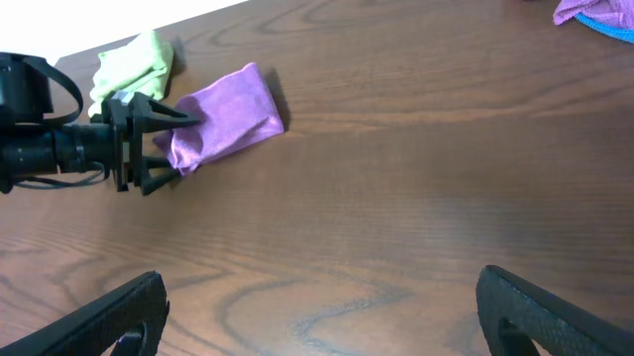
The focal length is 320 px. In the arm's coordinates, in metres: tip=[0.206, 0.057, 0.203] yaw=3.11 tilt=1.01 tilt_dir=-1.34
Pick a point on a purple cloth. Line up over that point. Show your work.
Purple cloth: pixel (232, 105)
Spot straight below the gripper: (411, 341)
Offset right in the image ≈ -0.187 m
Offset up in the image ≈ 0.280 m
Image right, in the arm's axes = (cos(yaw), sin(yaw)) = (cos(3.11), sin(3.11)) = (-1.000, 0.032)
Image up, in the arm's axes = (-sin(yaw), cos(yaw)) = (-0.032, -1.000)
Move = offset right × image right + offset up × image up = -0.187 × (-1.000, 0.032) + 0.280 × (-0.032, -1.000) = (0.178, -0.286) m
Goal = tip + move = (0.206, 0.057) + (0.178, -0.286) = (0.384, -0.229) m
Length of the move = √(0.178² + (-0.286)²) = 0.337 m
Lined up before moving (within 0.02 m)? 0.337 ≥ 0.02, so no
